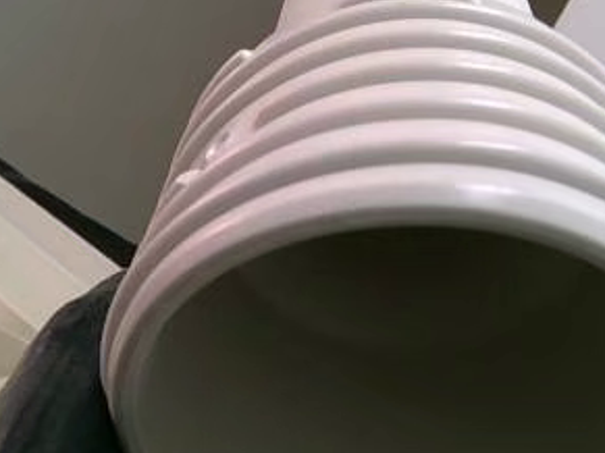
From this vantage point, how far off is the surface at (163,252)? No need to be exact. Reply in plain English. Along the camera's viewing axis, the surface at (163,252) is 6cm out.
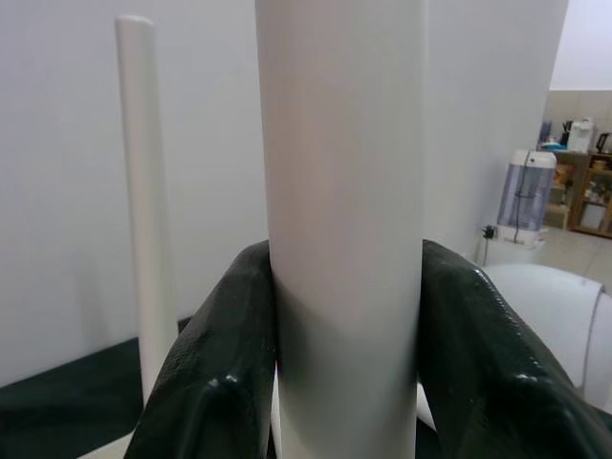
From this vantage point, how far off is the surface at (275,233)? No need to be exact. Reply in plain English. Along the camera's viewing axis, the surface at (275,233) is 8cm out.
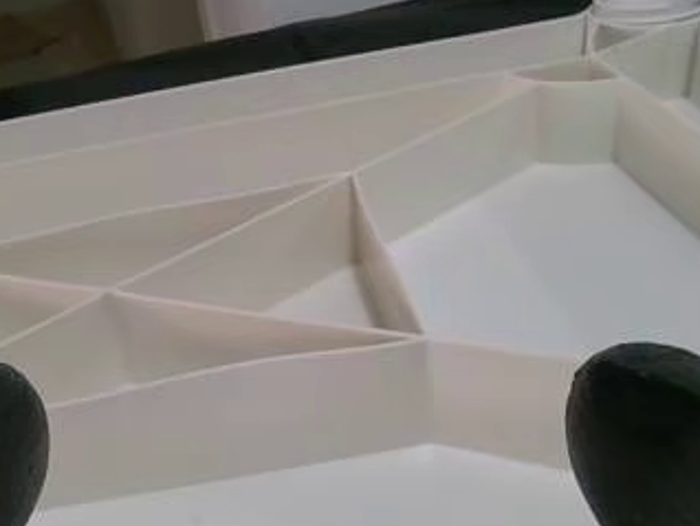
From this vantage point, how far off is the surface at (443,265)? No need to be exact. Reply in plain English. Along the camera's viewing axis, the surface at (443,265) is 30cm out.
